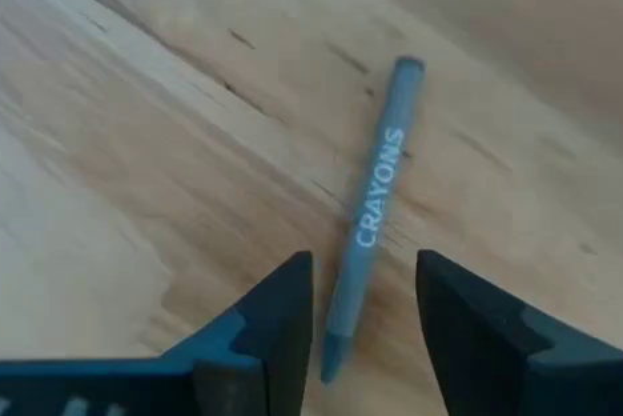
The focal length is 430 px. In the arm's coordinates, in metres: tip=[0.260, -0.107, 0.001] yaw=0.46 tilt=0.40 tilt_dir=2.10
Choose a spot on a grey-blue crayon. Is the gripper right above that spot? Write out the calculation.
Grey-blue crayon: at (377, 180)
Going straight down, the gripper lands at: (368, 264)
Error right in the picture ≈ 0.003 m
Error up in the picture ≈ 0.022 m
Picture right, in the arm's axes = (cos(yaw), sin(yaw)) = (cos(0.46), sin(0.46)) = (0.896, 0.444)
Picture up, in the arm's axes = (-sin(yaw), cos(yaw)) = (-0.444, 0.896)
Move = error right * picture right + error up * picture up = 0.003 * (0.896, 0.444) + 0.022 * (-0.444, 0.896) = (-0.007, 0.021) m
New position = tip + move = (0.260, -0.107) + (-0.007, 0.021) = (0.253, -0.086) m
Distance to move = sqrt((-0.007)^2 + 0.021^2) = 0.022 m
Lined up (within 0.02 m)? 0.022 >= 0.02, so no
